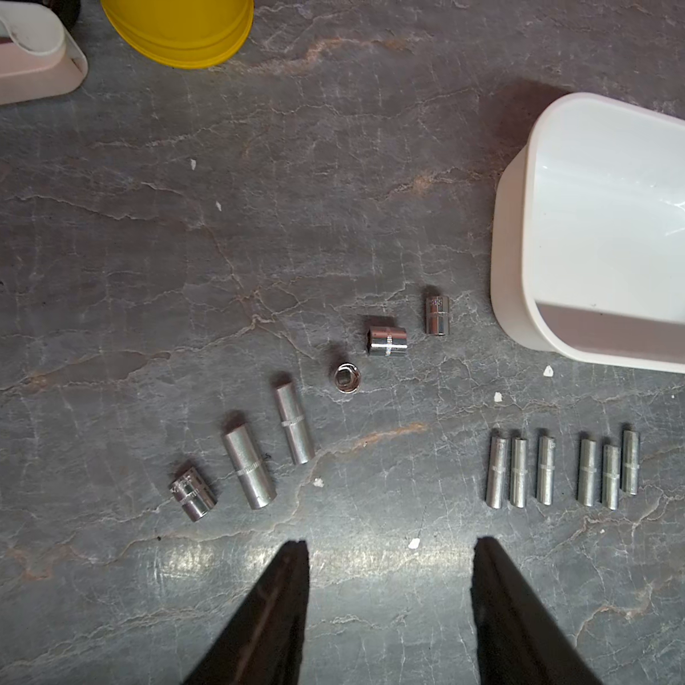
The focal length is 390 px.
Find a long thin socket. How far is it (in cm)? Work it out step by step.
Position in the image: (254, 476)
Opposite edges: (233, 429), (266, 504)
Size in the image = √((266 - 233)² + (504 - 429)²) = 82 px
True size ≈ 4.8 cm
Depth = focal length · true size / size in the image = 390 · 4.8 / 82 = 22.8 cm
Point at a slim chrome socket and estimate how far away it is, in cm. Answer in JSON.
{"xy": [547, 446], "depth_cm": 29.9}
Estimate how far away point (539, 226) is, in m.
0.31
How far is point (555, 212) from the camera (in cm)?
31.2
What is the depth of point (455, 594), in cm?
27.7
